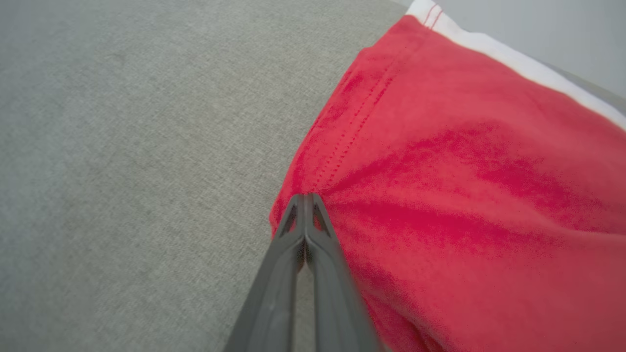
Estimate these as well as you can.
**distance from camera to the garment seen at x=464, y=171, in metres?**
0.122 metres

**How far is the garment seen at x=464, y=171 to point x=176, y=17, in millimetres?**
252 millimetres

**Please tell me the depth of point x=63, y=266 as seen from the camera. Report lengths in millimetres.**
119 millimetres

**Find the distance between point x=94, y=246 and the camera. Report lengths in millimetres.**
122 millimetres

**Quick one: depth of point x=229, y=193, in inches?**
5.0 inches

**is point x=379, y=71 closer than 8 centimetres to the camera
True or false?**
false

